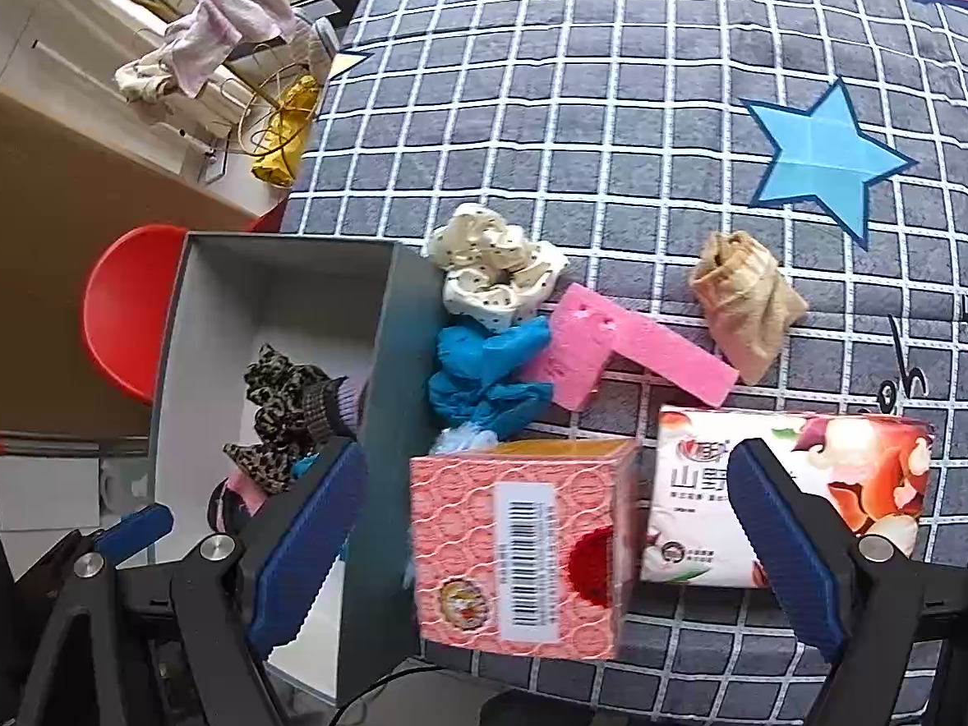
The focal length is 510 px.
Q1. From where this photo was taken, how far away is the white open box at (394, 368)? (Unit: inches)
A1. 10.3

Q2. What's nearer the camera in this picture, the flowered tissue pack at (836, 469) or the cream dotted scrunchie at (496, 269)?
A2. flowered tissue pack

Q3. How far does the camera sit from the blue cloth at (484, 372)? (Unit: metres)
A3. 0.275

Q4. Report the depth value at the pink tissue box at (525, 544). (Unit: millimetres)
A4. 162

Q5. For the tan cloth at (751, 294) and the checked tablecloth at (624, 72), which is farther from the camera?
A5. checked tablecloth

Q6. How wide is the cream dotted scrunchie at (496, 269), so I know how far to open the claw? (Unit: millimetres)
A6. 80

